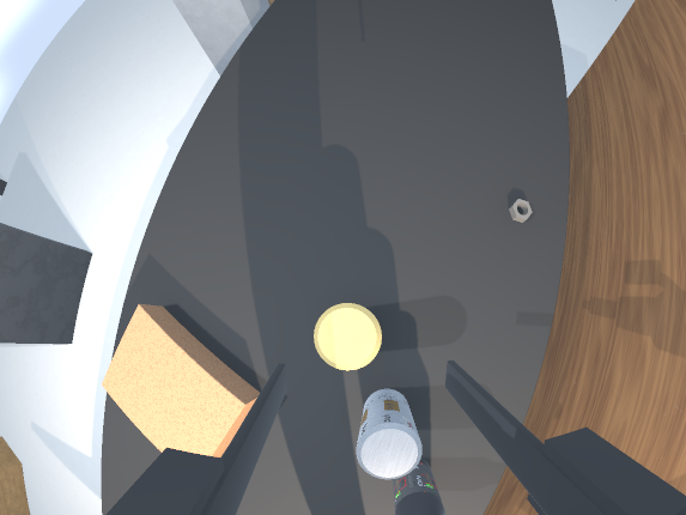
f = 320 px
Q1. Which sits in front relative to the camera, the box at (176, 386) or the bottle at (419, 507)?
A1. The bottle.

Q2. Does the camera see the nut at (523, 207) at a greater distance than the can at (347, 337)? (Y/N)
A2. Y.

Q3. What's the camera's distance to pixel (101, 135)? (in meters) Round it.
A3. ~1.40 m.

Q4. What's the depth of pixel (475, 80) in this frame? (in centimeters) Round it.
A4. ~42 cm.

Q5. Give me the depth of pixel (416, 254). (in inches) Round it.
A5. ~15 in.

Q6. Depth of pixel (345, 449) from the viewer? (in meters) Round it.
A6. ~0.34 m.

